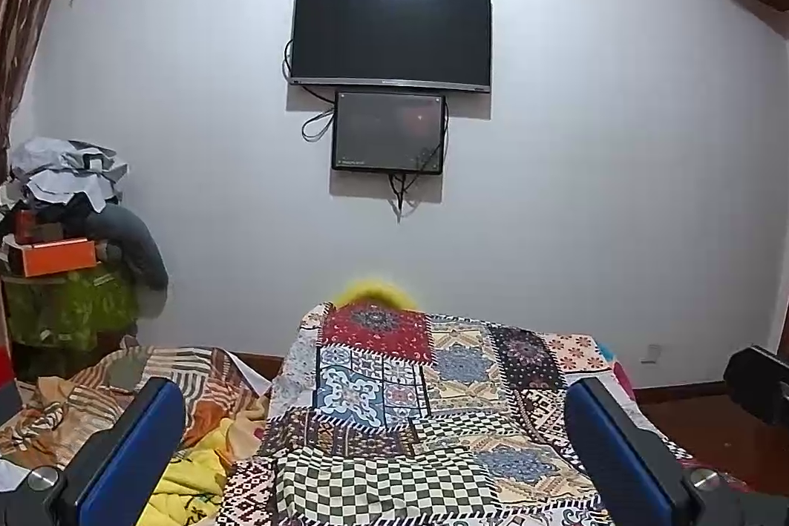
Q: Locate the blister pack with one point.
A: I'd need a view that shows the blister pack, and this one doesn't.
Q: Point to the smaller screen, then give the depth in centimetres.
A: 388,133, 157.4 centimetres
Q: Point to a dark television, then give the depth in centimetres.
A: 392,34, 151.9 centimetres
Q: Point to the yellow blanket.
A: 165,524
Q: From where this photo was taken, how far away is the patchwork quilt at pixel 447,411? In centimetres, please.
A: 79.7 centimetres, roughly.
